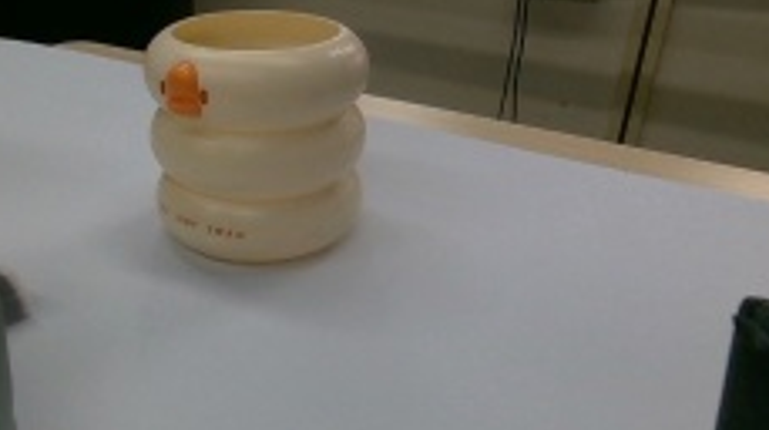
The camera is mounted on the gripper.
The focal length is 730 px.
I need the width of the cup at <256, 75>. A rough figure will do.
Around 10 cm

